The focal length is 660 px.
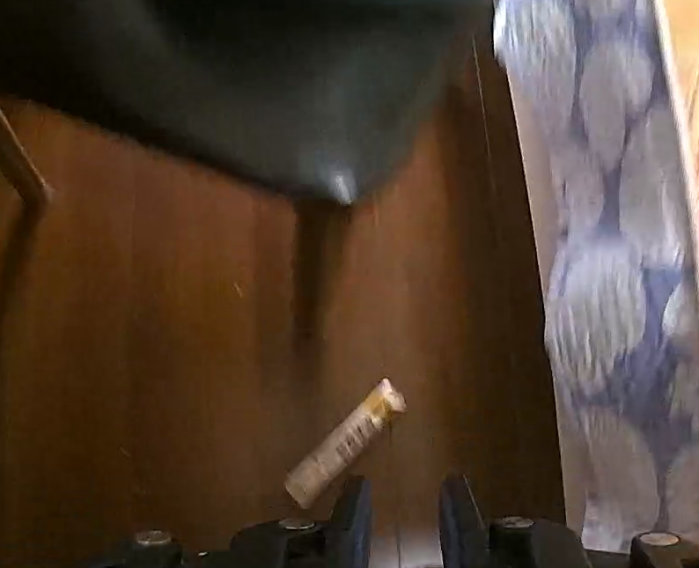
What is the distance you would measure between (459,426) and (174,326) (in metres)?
0.326

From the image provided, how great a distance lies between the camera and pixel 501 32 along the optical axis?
0.551 meters

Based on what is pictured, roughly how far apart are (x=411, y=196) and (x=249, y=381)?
277 mm

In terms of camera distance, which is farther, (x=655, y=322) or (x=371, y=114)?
(x=655, y=322)

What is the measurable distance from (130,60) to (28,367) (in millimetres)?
497

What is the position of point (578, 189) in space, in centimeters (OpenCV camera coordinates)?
(16.7, -7.1, 46.1)

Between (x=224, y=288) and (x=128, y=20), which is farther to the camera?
(x=224, y=288)

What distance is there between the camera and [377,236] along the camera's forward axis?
738 mm

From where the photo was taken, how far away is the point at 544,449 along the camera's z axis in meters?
0.695

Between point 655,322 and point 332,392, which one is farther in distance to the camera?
point 332,392

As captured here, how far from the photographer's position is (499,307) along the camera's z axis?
0.732 m

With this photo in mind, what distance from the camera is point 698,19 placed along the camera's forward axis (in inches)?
14.32

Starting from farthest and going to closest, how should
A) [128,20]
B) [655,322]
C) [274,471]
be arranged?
[274,471], [655,322], [128,20]

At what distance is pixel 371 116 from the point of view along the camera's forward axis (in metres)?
0.283

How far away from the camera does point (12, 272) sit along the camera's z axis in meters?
0.689

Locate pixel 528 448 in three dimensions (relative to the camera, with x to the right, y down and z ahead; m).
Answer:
(0.197, 0.182, 0.695)

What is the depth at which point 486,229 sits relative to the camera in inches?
29.69

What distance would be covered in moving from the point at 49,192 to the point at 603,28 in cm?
61.1

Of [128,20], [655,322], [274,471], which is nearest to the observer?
[128,20]

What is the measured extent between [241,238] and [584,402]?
0.421 meters

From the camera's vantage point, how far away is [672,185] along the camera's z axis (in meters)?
0.360

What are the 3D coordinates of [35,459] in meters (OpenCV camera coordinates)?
(-0.345, 0.183, 0.642)

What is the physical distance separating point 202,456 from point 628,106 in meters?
0.522
